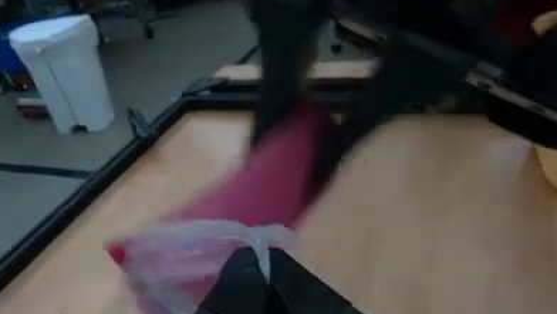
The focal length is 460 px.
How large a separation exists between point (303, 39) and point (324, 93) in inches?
20.33

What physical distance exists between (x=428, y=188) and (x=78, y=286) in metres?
0.36

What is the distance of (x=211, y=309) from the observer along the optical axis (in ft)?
0.23

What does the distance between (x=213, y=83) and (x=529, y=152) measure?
46.2cm

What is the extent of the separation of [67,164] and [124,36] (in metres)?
2.26

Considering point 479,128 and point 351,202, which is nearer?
point 351,202

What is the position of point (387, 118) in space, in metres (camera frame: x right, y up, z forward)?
(0.039, 0.014, 0.175)

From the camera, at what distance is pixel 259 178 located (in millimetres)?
172

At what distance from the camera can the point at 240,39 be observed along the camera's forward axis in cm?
359.1

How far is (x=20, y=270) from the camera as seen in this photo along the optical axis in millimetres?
446

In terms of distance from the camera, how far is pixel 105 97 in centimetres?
260.8

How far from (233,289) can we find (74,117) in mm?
2749

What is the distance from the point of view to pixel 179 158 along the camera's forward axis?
0.61m

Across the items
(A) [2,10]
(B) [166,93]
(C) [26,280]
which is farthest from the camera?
(A) [2,10]

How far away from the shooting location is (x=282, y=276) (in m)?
0.09

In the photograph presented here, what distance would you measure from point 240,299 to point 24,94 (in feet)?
11.86

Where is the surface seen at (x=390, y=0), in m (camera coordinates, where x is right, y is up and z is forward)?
(0.038, 0.054, 0.172)

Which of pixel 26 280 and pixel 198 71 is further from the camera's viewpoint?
pixel 198 71

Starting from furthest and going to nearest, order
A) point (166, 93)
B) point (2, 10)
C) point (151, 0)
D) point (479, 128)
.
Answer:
point (151, 0)
point (2, 10)
point (166, 93)
point (479, 128)

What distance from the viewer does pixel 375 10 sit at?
0.17m

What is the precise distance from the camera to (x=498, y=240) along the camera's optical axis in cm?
41.3

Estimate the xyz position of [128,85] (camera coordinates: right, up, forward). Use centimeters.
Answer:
(-103.3, 48.9, 309.8)

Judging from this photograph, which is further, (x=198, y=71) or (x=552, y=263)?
(x=198, y=71)
